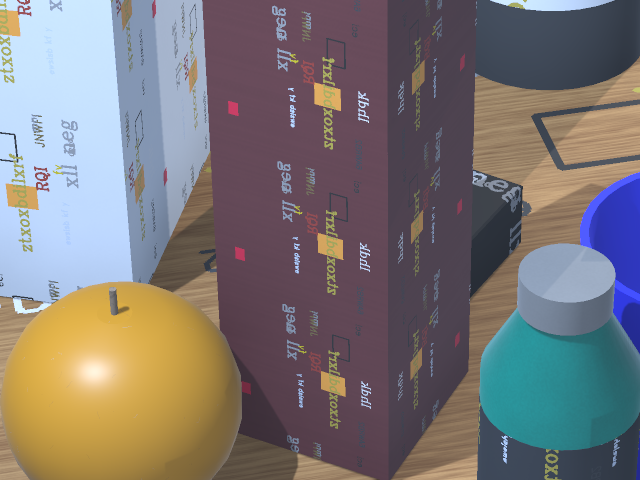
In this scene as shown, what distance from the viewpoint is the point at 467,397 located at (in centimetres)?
92.8

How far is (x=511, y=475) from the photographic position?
2.649ft

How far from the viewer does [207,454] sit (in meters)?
0.85

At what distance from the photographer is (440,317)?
0.89m

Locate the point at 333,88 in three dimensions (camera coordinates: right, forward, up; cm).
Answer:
(0.4, 80.2, 4.8)

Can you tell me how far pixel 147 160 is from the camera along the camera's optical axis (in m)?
0.96

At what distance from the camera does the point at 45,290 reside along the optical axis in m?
0.97

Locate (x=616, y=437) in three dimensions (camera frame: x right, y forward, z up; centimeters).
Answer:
(9.3, 79.7, -6.2)

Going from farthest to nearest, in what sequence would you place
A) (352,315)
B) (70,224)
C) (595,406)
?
(70,224) → (352,315) → (595,406)

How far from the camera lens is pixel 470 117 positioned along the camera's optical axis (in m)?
0.87

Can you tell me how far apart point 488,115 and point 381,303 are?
0.25 meters

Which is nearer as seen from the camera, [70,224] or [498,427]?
[498,427]

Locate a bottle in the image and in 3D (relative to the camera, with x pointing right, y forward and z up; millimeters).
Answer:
(560, 376), at (74, 784, -42)

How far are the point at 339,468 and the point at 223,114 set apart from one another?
0.14 meters

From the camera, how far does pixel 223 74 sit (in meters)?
0.82

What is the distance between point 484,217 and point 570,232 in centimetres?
5.5

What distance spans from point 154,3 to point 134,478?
0.647 ft

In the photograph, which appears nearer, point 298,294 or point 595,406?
point 595,406
